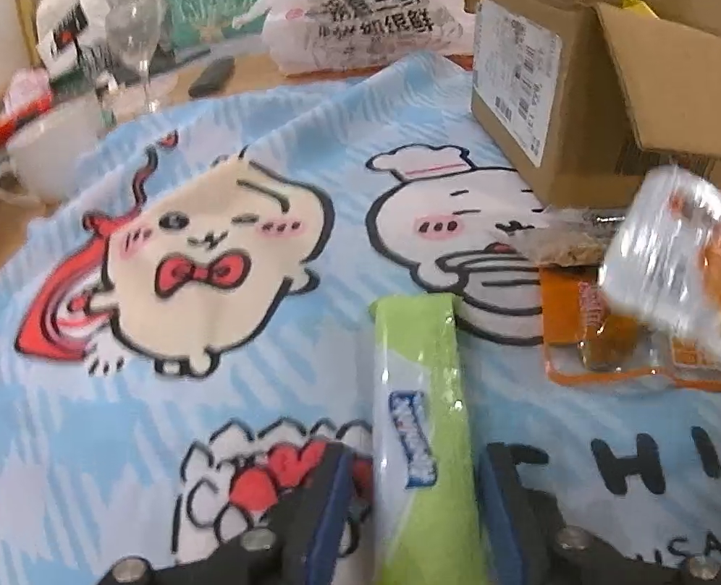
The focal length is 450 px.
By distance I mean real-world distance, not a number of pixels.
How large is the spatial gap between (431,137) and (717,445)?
0.257 metres

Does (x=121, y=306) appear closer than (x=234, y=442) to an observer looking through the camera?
No

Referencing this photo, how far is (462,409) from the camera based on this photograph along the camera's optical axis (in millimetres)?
128

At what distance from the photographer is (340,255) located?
204mm

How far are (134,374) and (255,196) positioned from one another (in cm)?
12.7

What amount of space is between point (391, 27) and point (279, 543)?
1.437 feet

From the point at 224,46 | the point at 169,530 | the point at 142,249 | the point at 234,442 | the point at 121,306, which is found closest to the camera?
the point at 169,530

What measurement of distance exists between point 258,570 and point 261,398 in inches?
3.25

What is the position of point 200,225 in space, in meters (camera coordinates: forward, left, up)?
(0.230, 0.088, 0.038)

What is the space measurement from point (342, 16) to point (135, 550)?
0.441m

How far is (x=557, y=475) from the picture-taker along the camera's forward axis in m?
0.117

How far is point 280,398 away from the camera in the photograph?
0.149 m

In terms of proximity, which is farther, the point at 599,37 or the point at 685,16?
the point at 685,16

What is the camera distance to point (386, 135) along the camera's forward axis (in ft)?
0.995

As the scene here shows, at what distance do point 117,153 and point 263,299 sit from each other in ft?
0.720

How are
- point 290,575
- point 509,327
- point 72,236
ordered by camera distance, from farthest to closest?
point 72,236
point 509,327
point 290,575

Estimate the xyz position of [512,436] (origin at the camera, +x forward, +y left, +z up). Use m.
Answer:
(0.130, -0.048, -0.045)

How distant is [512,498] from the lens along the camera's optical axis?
0.291 ft

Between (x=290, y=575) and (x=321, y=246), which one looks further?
(x=321, y=246)

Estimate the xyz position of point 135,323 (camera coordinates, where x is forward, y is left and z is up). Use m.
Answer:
(0.183, 0.102, -0.011)

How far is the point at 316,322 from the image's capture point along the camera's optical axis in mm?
173

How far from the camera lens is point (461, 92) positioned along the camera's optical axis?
376mm

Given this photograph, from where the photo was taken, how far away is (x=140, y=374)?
16.2cm
